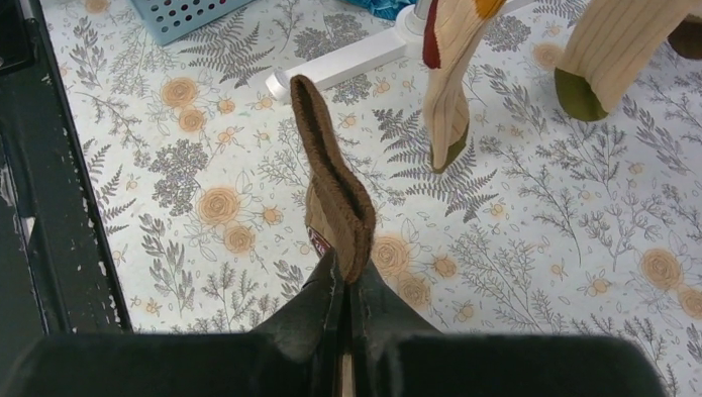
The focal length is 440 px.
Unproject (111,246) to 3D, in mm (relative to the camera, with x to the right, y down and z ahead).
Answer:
(-229, 46, 414)

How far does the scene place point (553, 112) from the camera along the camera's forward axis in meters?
0.484

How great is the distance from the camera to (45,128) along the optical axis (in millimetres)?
462

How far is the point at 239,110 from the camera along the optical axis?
47.6 cm

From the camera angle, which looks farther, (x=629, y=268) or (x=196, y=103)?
(x=196, y=103)

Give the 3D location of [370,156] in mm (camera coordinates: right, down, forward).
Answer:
(20, -44, 458)

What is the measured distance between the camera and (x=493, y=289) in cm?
40.6

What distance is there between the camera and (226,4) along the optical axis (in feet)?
1.686

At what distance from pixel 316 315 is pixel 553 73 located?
51.0 centimetres

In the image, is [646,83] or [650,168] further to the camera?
[646,83]

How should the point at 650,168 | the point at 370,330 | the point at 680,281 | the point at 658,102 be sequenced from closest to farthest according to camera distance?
the point at 370,330 < the point at 680,281 < the point at 650,168 < the point at 658,102

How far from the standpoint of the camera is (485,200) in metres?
0.441

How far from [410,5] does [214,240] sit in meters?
0.338

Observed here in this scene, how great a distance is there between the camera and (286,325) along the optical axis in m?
0.082

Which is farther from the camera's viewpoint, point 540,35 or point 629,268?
point 540,35

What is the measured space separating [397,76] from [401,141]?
0.085 meters

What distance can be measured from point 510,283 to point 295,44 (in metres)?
0.353

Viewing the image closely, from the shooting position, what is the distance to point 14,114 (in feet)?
1.532

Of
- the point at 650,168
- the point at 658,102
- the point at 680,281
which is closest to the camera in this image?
the point at 680,281

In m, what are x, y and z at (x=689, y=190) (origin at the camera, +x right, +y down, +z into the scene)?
(0.352, -0.008, 0.450)

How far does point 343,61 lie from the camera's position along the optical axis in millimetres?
482

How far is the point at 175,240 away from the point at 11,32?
1.081 ft

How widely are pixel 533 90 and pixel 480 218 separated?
175mm
